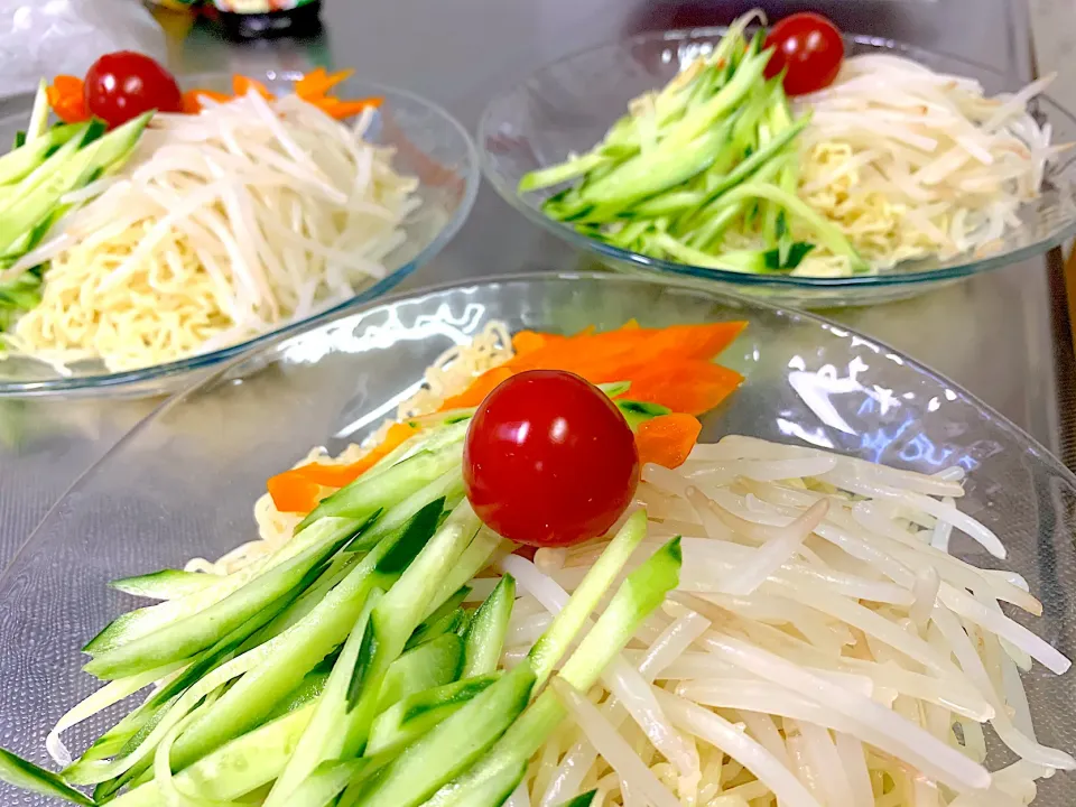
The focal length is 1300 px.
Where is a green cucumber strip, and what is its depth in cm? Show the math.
Location: (215, 591)
Opposite edges: (85, 651), (356, 521)
Size in the image = sqrt((356 - 85)^2 + (651 - 521)^2) = 301 px
True size ≈ 4.6 cm
Depth = focal length * true size / size in the image = 1300 * 4.6 / 301 = 19.9 cm
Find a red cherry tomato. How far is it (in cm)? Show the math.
Location: (548, 460)
Opposite edges: (499, 386), (600, 534)
Size in the image = sqrt((600 - 499)^2 + (534 - 386)^2) = 179 px
True size ≈ 2.6 cm
Depth = focal length * true size / size in the image = 1300 * 2.6 / 179 = 18.9 cm
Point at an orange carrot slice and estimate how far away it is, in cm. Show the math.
Location: (328, 475)
Opposite edges: (272, 502), (415, 432)
Size in the image = sqrt((415 - 272)^2 + (502 - 432)^2) = 159 px
True size ≈ 2.8 cm
Depth = focal length * true size / size in the image = 1300 * 2.8 / 159 = 22.9 cm
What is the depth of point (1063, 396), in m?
0.276
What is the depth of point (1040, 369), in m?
0.282
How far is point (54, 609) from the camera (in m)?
0.215
